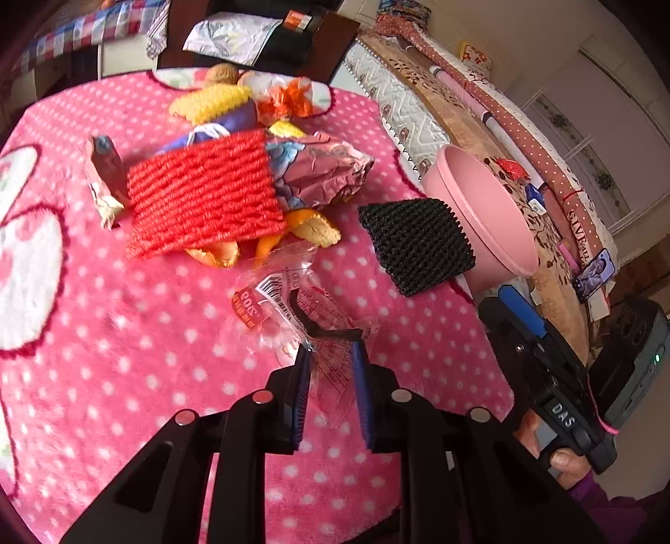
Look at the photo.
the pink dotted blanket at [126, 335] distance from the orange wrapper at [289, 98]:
21.8 centimeters
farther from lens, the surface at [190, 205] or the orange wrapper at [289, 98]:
The orange wrapper at [289, 98]
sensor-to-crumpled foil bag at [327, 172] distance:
15.9 centimeters
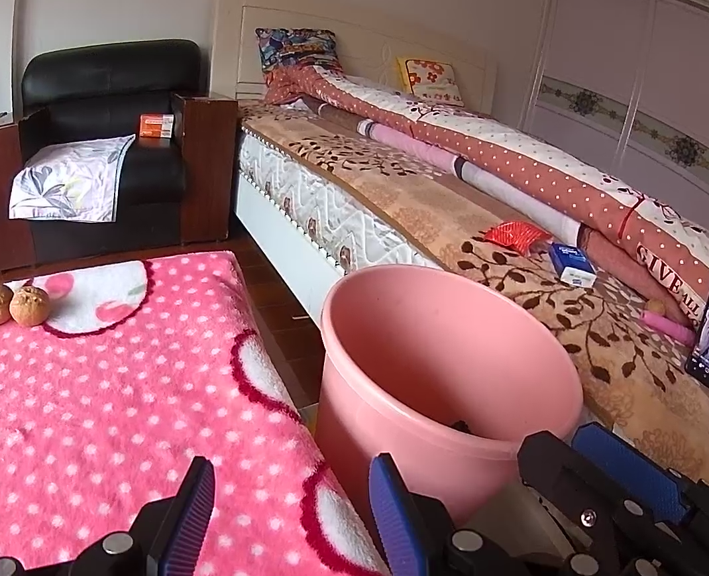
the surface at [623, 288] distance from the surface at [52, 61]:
206.3 centimeters
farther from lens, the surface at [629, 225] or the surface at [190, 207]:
The surface at [190, 207]
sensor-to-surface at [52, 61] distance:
120.5 centimeters
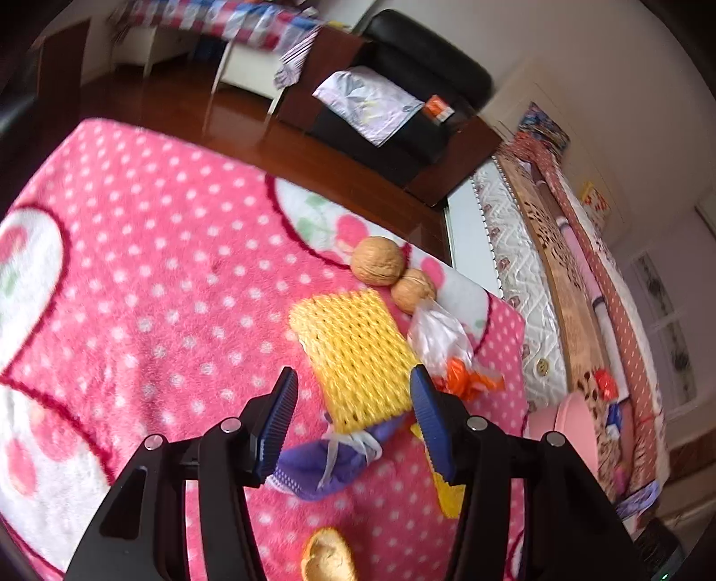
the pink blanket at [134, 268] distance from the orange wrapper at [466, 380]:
20.7 centimeters
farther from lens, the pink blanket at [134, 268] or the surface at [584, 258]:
The surface at [584, 258]
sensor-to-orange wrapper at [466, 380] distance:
15.2 centimeters
